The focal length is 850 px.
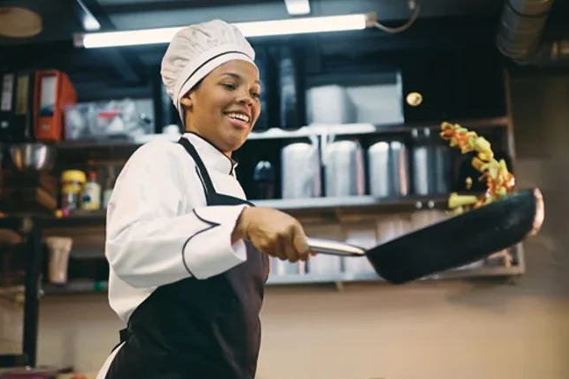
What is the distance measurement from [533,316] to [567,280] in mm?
235

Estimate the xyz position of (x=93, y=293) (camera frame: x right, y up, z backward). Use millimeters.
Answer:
(-928, -507, -4076)

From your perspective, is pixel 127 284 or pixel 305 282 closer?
pixel 127 284

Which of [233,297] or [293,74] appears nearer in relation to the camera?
[233,297]

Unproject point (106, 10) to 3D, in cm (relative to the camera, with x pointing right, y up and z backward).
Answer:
(-80, 80, -381)

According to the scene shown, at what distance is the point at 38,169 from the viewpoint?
149 inches

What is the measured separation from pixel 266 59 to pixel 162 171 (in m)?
2.74

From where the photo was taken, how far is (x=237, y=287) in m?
1.29

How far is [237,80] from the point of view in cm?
143

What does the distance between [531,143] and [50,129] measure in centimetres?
228

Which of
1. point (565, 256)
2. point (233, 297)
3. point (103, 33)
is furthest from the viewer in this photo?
point (565, 256)

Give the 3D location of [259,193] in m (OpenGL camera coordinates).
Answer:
(-0.11, -0.02, -3.77)

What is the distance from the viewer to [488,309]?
12.9 ft

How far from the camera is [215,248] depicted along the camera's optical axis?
1105 mm

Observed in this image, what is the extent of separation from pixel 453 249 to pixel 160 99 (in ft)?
9.91

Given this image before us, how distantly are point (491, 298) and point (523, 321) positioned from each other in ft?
0.58

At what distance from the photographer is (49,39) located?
4.00 m

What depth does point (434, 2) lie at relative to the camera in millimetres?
3807

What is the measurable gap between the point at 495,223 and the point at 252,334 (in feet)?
1.47

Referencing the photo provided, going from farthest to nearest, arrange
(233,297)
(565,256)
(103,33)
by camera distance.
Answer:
(565,256), (103,33), (233,297)

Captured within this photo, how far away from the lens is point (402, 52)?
13.1ft

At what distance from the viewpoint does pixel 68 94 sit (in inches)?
158

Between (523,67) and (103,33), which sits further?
(523,67)
